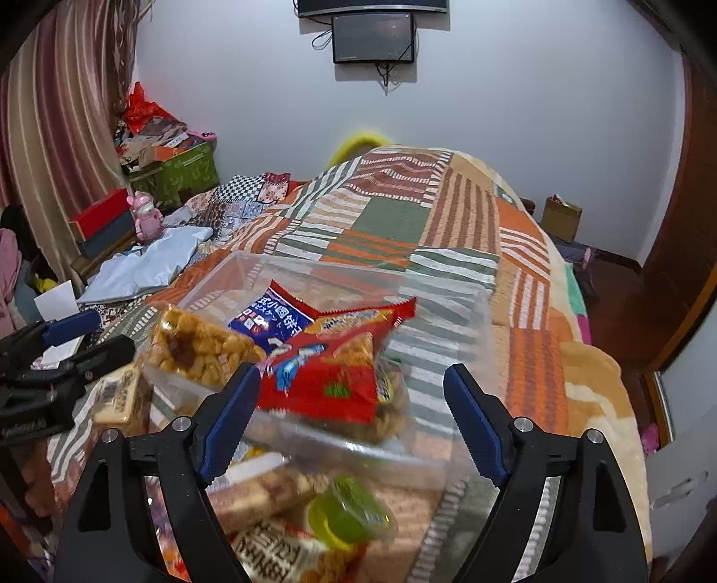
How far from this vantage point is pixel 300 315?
9.86 inches

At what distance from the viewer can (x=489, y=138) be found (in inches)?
45.53

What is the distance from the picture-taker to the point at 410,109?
1165 mm

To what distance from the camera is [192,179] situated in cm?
134.1

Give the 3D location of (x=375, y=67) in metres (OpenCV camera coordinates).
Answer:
(0.126, -1.158, 1.038)

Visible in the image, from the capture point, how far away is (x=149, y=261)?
2.113ft

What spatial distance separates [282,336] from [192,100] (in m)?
1.944

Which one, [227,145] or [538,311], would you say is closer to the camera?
[538,311]

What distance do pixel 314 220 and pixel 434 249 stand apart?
0.206 meters

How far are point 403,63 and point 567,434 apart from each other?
1.527 m

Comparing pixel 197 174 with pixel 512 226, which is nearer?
pixel 512 226

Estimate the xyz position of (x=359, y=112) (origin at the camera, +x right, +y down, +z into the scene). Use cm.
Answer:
(4.7, -98.3, 123.5)

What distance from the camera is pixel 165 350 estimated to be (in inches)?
6.12

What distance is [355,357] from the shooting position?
135 mm

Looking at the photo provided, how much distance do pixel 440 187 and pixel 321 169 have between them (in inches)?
47.55

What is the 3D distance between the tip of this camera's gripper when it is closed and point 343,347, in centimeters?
2.2

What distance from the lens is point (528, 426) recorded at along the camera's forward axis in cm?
6.6

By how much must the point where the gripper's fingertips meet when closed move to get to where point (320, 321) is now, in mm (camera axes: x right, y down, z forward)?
(-23, -19, 74)

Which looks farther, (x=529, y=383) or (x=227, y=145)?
(x=227, y=145)

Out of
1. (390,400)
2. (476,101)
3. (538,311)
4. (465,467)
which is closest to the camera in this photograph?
(465,467)

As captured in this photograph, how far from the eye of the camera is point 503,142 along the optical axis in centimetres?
114.2

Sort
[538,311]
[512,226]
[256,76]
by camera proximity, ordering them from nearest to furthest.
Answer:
[538,311] < [512,226] < [256,76]

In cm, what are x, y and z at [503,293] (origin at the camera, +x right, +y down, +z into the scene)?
(20.5, -0.6, 33.1)

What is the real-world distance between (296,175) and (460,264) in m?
1.474

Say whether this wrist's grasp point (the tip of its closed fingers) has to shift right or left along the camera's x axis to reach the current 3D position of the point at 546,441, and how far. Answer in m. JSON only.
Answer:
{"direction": "right", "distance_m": 0.057}

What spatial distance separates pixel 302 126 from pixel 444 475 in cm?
164.7

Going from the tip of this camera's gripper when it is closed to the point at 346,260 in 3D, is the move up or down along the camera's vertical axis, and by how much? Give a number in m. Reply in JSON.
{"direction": "up", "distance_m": 0.088}
